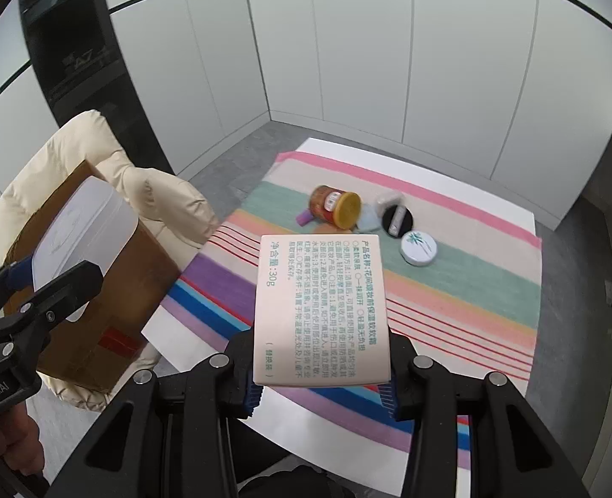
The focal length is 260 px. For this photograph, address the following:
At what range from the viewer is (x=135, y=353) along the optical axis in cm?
36.6

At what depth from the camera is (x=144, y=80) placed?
0.799 m

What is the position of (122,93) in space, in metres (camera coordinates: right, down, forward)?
(-0.787, -0.646, 0.754)

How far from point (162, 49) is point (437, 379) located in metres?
1.346

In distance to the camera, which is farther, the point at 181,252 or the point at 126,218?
the point at 181,252

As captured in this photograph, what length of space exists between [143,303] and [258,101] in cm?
144.7

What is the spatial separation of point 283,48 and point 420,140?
2.824 feet

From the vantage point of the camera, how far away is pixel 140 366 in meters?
0.373

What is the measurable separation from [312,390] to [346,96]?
126.2cm

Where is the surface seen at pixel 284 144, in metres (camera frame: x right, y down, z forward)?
(-0.126, -0.582, 1.375)

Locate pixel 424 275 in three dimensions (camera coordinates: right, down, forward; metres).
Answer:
(0.169, 0.039, 0.347)

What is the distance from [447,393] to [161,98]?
1341mm

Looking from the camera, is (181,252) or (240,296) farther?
(181,252)

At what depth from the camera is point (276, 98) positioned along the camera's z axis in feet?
4.602

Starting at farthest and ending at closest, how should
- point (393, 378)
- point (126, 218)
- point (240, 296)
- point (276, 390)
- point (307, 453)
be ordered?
point (240, 296) > point (276, 390) > point (307, 453) > point (126, 218) > point (393, 378)

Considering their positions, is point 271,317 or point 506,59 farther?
point 506,59

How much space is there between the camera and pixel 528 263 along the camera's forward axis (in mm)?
325

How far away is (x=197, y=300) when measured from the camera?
366 mm

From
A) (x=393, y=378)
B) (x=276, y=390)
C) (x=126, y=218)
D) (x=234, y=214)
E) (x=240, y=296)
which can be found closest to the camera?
(x=393, y=378)

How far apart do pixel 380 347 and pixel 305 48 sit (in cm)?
139.0

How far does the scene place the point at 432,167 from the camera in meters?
1.123

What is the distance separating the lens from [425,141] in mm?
1046

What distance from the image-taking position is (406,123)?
104.1 cm
